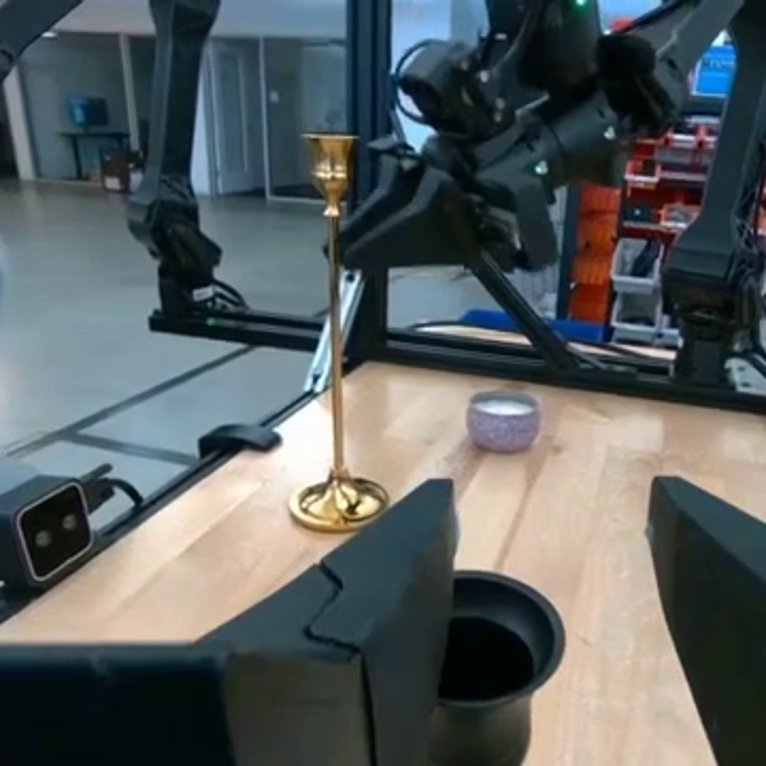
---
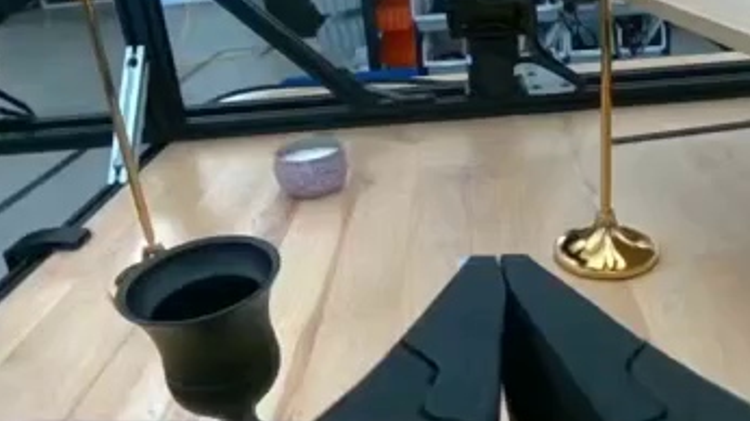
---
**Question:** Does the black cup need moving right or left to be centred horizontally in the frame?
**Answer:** Right

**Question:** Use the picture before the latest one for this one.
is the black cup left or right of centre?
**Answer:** Right

